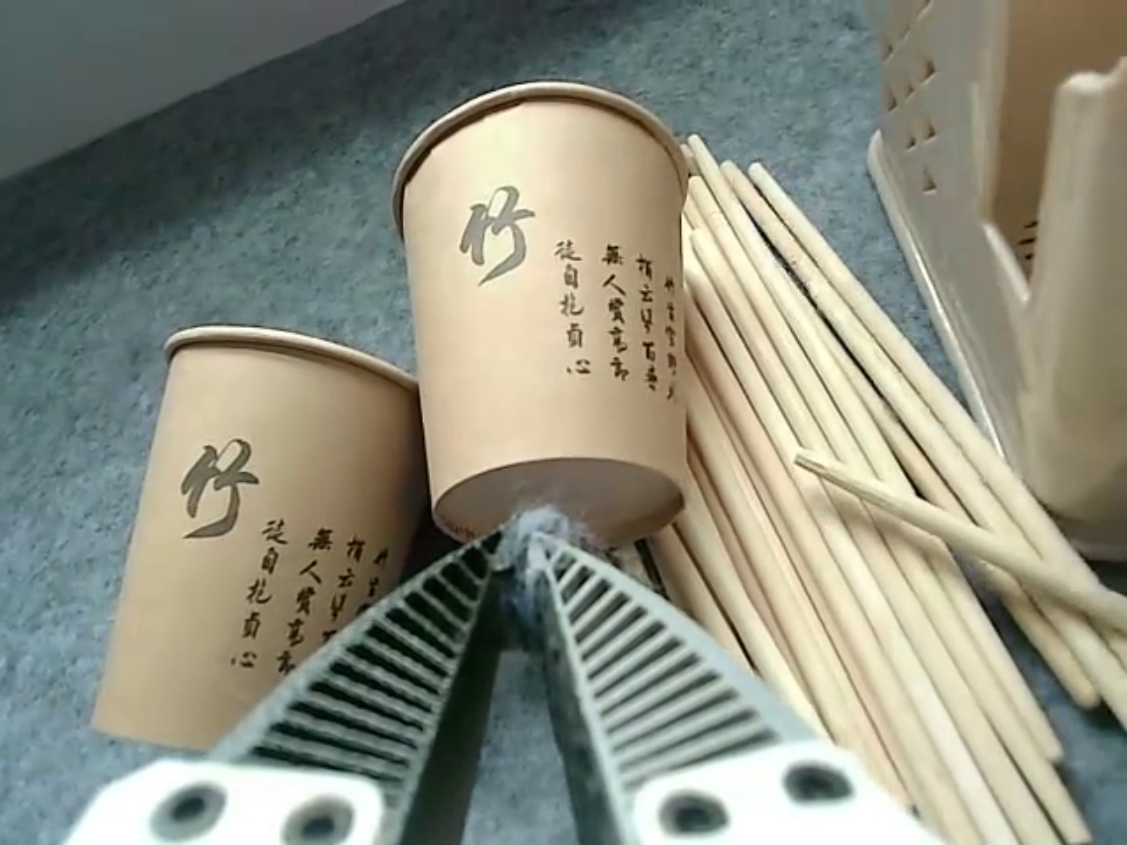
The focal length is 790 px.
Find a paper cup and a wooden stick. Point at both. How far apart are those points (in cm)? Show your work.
Paper cup: at (284, 497), depth ≈ 16.8 cm
Wooden stick: at (999, 476), depth ≈ 17.1 cm
Gap across the image ≈ 15.2 cm
Depth gap = 17.1 − 16.8 = 0.3 cm
Total distance = √(gap across the image² + depth gap²) = √(15.2² + 0.3²) = 15.2 cm
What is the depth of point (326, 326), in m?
0.274
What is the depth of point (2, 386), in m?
0.321
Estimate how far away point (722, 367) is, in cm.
21.1
